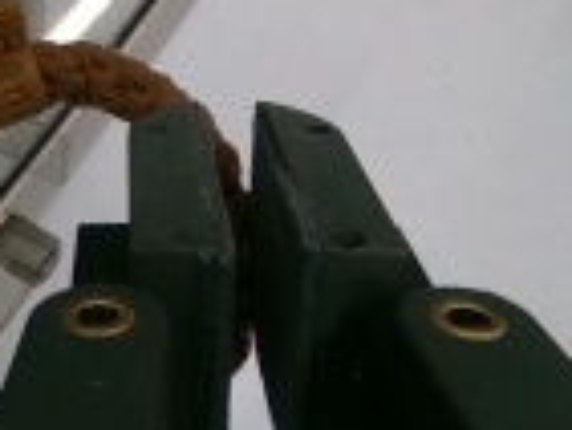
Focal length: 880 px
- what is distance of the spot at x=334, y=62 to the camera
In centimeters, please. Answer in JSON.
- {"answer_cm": 30.7}
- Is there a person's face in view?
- No, there isn't.
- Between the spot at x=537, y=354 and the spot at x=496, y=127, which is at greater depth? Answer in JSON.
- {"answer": "spot at x=496, y=127"}
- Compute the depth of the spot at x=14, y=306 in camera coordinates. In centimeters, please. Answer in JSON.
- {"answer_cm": 15.1}
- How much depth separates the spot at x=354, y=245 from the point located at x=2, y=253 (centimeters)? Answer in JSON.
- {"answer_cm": 7.0}
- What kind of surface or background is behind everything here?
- It's a plain, pale grey or whitish surface, with some metallic-looking edges at the upper left.
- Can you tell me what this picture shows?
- A close-up of a dark two-jawed gripper with a brown, rope-like object passing behind its jaws, against a pale background.
